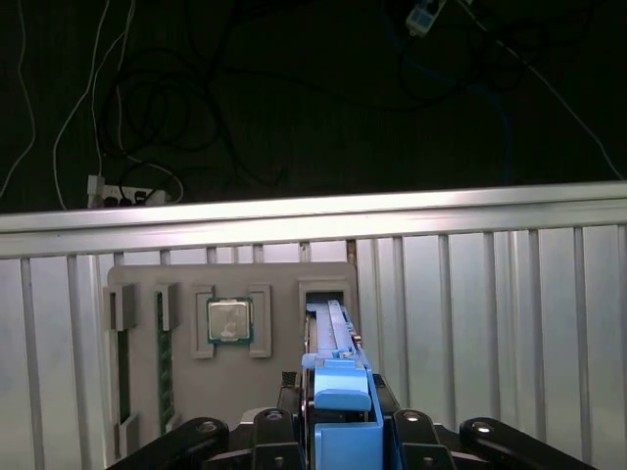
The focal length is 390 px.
How much jaw opening does the processor chip require, in millimetres? Number only.

34

Need depth of the processor chip from the camera. Answer in millimetres. Number only.

312

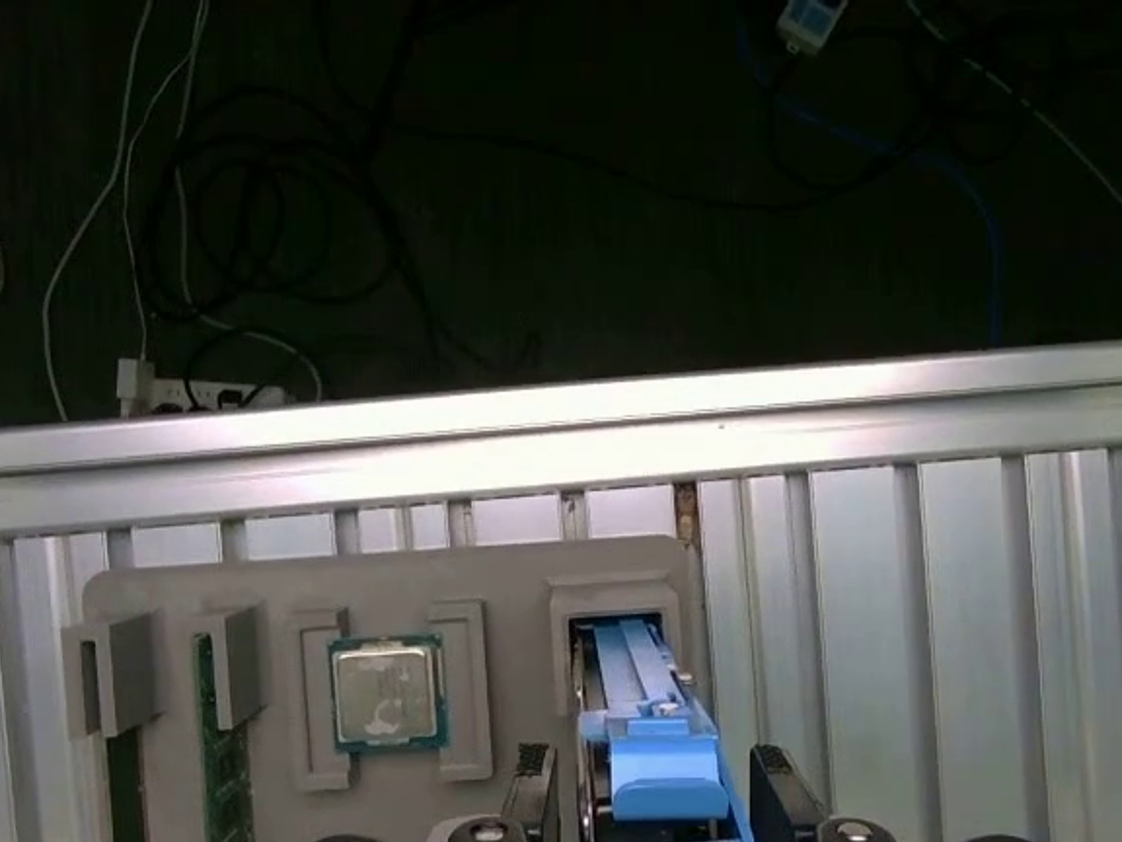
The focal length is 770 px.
How much jaw opening does the small square chip require, in millimetres? Number only.

35

Need depth of the small square chip from the camera. Answer in millimetres. Number only.

250

